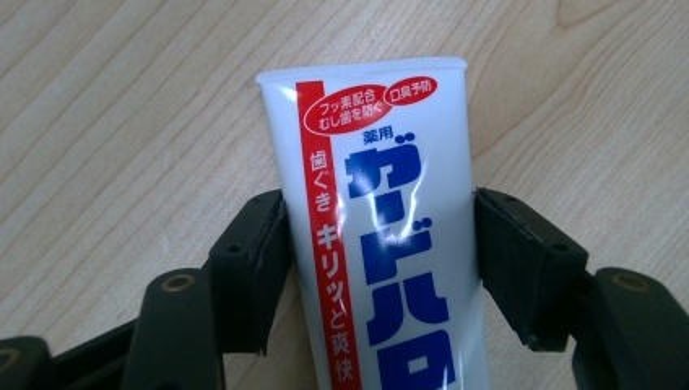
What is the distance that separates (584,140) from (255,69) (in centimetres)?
10.6

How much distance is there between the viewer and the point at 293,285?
0.107 m

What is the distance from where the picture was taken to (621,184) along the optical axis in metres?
0.112

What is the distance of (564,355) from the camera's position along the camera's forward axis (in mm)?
110

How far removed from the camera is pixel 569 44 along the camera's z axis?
11.2 cm

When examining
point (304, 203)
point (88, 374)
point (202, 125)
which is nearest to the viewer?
point (88, 374)

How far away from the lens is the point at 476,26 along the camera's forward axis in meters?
0.110

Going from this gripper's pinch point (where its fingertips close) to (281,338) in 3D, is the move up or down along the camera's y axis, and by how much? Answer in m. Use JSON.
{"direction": "down", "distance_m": 0.037}

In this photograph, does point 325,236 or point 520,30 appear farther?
point 520,30

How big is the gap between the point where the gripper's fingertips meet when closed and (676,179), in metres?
0.098

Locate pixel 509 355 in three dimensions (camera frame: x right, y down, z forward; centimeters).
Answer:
(5.2, 5.1, 11.0)

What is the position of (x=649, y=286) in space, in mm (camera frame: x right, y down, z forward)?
(55, 17, 63)

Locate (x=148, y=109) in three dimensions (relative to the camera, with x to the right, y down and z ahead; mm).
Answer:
(-58, -25, 105)

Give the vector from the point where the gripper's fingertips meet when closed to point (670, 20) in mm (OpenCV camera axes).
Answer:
(95, -63, 1)

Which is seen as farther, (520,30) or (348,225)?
(520,30)

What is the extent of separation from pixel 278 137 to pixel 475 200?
0.054 meters

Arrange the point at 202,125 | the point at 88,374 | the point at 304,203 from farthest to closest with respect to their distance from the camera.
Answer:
1. the point at 202,125
2. the point at 304,203
3. the point at 88,374

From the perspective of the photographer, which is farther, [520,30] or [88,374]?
[520,30]

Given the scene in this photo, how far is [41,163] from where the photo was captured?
103mm

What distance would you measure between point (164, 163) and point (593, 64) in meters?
0.138

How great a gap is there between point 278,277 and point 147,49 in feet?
0.263

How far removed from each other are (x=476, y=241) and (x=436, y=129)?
0.102 feet

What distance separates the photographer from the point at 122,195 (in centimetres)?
10.5

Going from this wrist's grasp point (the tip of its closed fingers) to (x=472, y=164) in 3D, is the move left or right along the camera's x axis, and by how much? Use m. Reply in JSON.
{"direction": "right", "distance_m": 0.030}

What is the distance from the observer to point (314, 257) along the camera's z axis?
0.087m

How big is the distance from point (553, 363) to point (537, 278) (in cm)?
6.3

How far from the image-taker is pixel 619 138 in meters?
0.112
